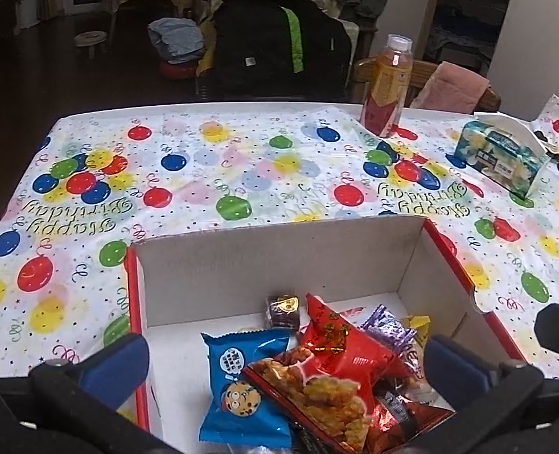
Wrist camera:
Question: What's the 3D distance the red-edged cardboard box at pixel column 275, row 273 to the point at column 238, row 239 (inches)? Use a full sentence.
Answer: The distance from the red-edged cardboard box at pixel column 275, row 273 to the point at column 238, row 239 is 2.2 inches.

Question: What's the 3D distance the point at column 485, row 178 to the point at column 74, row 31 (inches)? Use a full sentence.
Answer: The distance from the point at column 485, row 178 to the point at column 74, row 31 is 162.6 inches.

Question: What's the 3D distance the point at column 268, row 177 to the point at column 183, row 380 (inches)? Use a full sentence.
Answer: The distance from the point at column 268, row 177 to the point at column 183, row 380 is 13.2 inches.

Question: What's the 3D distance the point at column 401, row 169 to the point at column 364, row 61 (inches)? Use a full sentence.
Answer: The distance from the point at column 401, row 169 to the point at column 364, row 61 is 20.8 inches.

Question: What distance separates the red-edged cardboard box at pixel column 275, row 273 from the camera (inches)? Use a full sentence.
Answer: Measured from the camera, the red-edged cardboard box at pixel column 275, row 273 is 15.5 inches away.

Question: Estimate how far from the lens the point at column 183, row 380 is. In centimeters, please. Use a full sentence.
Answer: The estimated depth of the point at column 183, row 380 from the camera is 35.3 centimeters.

